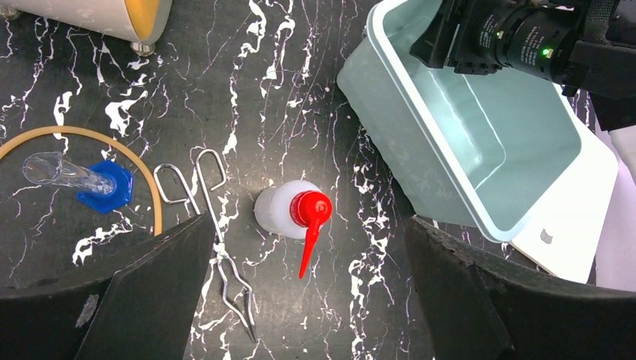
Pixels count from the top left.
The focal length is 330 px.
For an arm entering from the right edge of the camera's view, which of the white squeeze bottle located at (292, 208) or the yellowish tubing located at (31, 134) is first in line?
1. the yellowish tubing
2. the white squeeze bottle
Answer:
2
To push the yellowish tubing located at (31, 134) toward the white squeeze bottle located at (292, 208), should I put my hand on the right or left side of the yellowish tubing located at (31, 134), as seen from the camera?
1. right
2. left
Answer:
2
